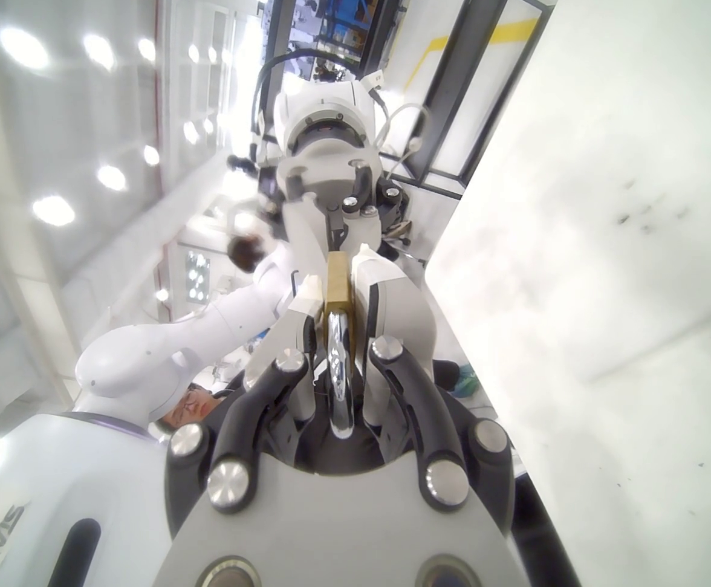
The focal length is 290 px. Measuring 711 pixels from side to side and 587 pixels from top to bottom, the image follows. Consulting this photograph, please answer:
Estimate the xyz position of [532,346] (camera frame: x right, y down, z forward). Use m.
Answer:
(0.202, 0.060, 0.331)

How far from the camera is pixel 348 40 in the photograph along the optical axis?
9.641 ft

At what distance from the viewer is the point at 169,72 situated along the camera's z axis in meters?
3.831

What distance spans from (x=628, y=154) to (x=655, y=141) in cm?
2.3

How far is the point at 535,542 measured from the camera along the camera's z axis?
533 millimetres

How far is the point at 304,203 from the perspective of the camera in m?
0.151

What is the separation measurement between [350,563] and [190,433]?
0.047 metres

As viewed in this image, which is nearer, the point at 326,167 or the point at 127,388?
the point at 326,167

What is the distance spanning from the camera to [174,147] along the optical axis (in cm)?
441.0

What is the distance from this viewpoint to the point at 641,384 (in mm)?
221

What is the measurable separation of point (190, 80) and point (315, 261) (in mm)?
5889

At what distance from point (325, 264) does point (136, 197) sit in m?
5.268

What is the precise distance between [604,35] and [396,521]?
1.599 ft

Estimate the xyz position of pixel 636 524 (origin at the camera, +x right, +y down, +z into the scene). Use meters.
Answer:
(0.212, 0.174, 0.201)

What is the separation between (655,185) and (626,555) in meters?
0.297

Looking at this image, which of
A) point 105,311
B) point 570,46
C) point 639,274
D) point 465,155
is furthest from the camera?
point 105,311

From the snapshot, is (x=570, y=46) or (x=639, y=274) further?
(x=570, y=46)

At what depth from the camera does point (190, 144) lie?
4.744 metres

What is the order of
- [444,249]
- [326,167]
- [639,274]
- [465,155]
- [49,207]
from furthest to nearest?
[49,207] → [465,155] → [444,249] → [639,274] → [326,167]

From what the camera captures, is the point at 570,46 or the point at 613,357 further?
the point at 570,46

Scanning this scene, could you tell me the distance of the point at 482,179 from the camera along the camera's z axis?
484 mm

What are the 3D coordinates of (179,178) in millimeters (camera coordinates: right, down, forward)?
(-2997, -1965, 4755)

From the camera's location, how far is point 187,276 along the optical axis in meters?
5.392
